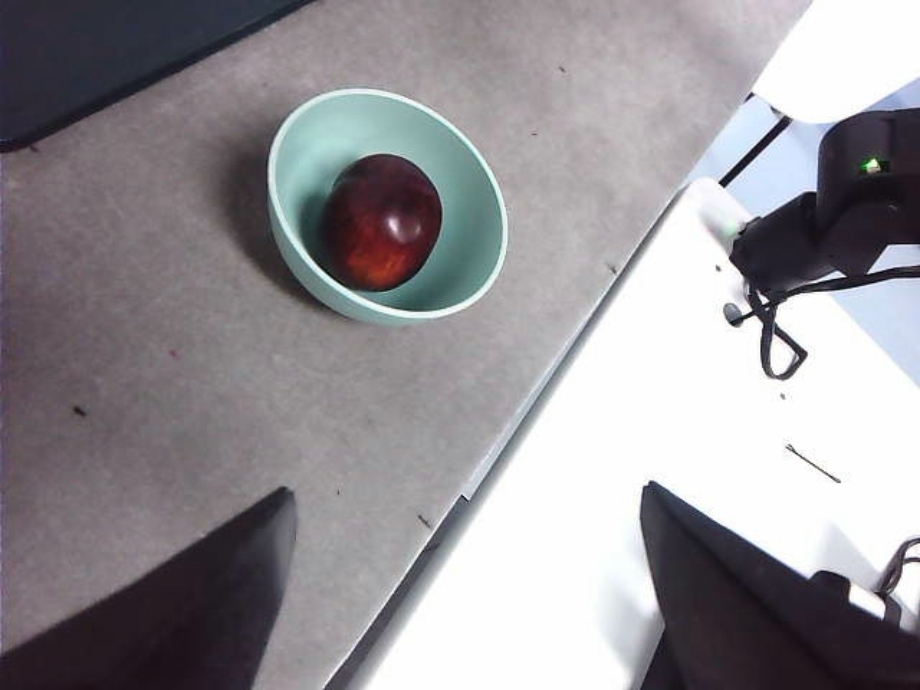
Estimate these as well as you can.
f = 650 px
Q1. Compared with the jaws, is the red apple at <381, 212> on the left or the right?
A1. left

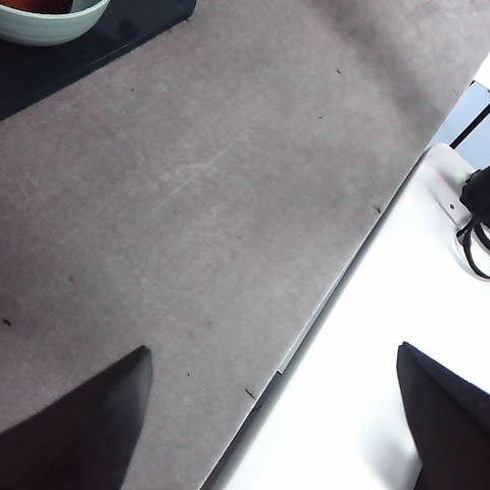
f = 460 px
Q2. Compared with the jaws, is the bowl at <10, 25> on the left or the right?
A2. left

